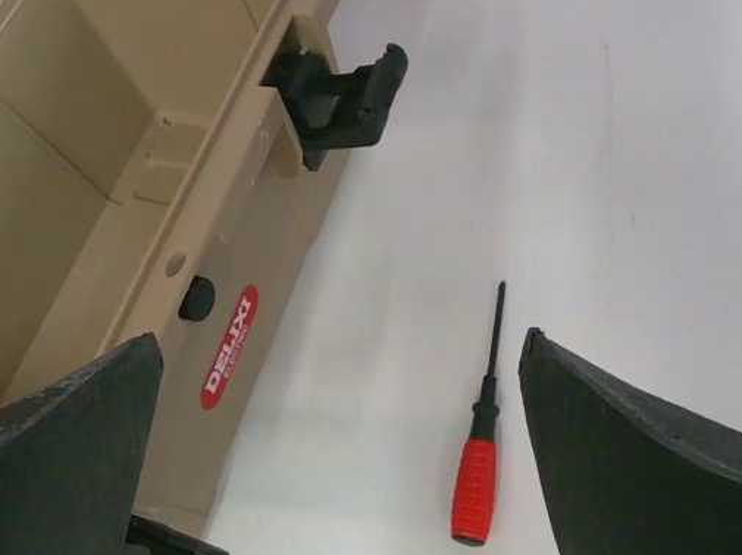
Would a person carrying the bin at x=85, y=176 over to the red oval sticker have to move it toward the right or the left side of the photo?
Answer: Right.
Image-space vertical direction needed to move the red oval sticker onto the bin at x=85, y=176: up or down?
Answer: Up.
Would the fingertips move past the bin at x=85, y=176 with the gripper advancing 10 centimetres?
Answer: No.
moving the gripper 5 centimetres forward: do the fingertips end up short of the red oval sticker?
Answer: Yes.
